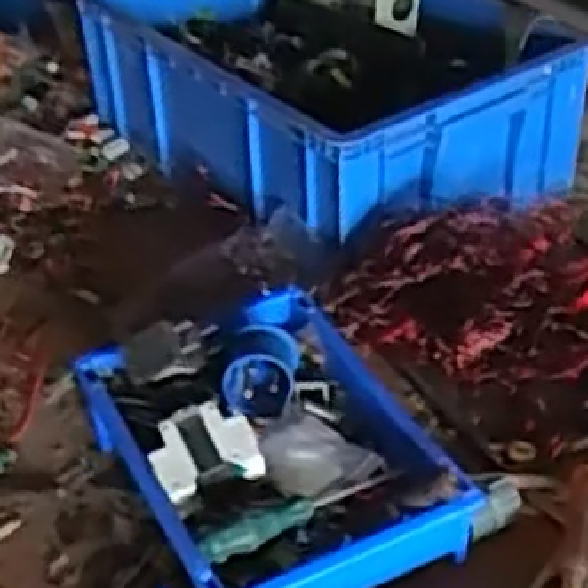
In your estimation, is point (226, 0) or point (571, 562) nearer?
point (571, 562)

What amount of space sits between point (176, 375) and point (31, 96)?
695mm

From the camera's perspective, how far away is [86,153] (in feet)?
4.48

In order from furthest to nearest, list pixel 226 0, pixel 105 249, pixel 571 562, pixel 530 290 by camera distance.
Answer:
pixel 226 0 → pixel 105 249 → pixel 530 290 → pixel 571 562

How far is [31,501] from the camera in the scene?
973 millimetres

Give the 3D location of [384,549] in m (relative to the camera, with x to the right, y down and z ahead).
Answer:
(0.064, 0.182, 0.814)

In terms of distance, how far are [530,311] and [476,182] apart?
247 millimetres

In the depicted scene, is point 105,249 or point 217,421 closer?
point 217,421

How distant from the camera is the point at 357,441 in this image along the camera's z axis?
90.4 cm

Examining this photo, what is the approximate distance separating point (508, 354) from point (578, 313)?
9.3 centimetres

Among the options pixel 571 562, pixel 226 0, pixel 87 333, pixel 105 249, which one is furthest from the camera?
pixel 226 0

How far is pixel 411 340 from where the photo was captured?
1.03m

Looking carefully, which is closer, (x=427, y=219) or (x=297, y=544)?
(x=297, y=544)

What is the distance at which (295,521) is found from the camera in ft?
2.69

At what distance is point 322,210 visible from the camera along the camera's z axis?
113.7 cm

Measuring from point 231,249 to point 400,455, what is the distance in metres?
0.34

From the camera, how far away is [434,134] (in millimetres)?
1098

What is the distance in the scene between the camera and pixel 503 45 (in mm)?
1280

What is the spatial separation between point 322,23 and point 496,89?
317mm

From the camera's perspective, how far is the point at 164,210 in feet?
4.40

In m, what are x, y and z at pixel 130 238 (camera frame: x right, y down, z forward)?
(-0.178, -0.060, 1.287)

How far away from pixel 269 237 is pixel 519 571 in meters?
0.42

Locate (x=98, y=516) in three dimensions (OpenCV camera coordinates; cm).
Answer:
(-16.0, 18.3, 95.8)
